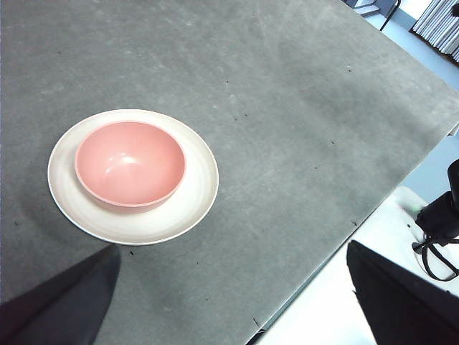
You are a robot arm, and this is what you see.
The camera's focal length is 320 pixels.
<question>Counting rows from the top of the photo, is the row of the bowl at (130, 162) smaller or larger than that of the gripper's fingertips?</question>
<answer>smaller</answer>
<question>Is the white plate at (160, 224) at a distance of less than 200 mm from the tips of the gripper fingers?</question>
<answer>no</answer>
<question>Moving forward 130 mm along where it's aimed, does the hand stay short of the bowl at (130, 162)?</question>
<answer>yes</answer>
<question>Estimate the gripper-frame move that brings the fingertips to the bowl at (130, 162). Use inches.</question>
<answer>5.5 to the left, 2.6 down, 12.0 forward</answer>
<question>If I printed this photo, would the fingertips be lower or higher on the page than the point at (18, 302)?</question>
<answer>higher</answer>
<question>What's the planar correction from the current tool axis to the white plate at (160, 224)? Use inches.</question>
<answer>3.6 to the left, 5.0 down</answer>
